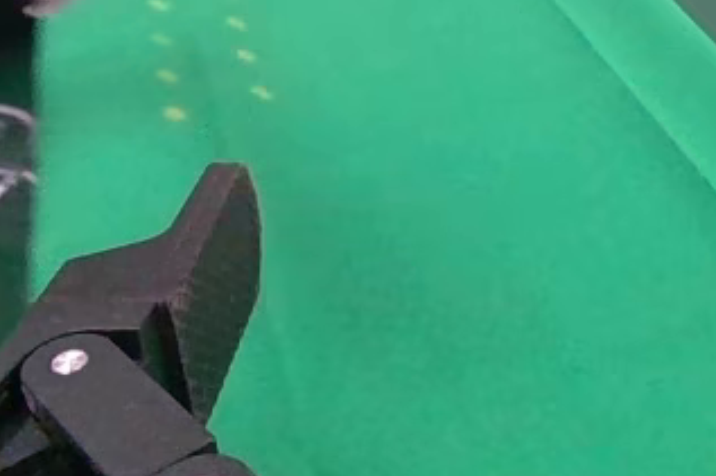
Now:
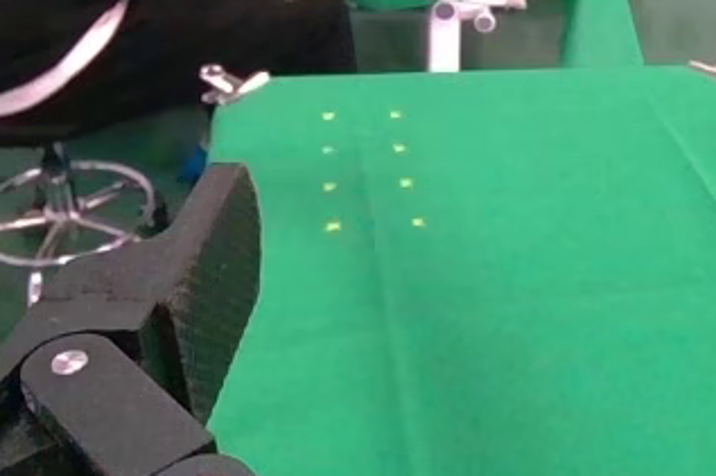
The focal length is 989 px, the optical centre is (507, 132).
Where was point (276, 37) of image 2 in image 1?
out of view
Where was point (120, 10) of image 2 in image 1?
out of view
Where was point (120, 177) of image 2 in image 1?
out of view
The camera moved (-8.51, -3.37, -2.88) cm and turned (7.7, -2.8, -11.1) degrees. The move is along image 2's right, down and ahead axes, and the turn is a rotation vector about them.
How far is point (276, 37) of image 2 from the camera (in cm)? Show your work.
In image 1: out of view, so can't triangulate
Depth ≈ 135.0 cm
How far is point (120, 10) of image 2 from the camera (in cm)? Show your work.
In image 1: out of view, so can't triangulate
Depth ≈ 123.4 cm
